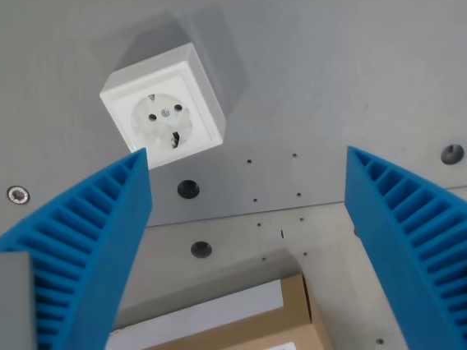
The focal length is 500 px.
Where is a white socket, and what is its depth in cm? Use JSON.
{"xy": [159, 101], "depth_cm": 32.9}
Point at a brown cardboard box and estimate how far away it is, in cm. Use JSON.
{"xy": [293, 325], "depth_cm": 38.8}
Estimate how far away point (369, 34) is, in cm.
35.0
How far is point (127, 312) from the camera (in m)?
0.46
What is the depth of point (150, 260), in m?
0.43
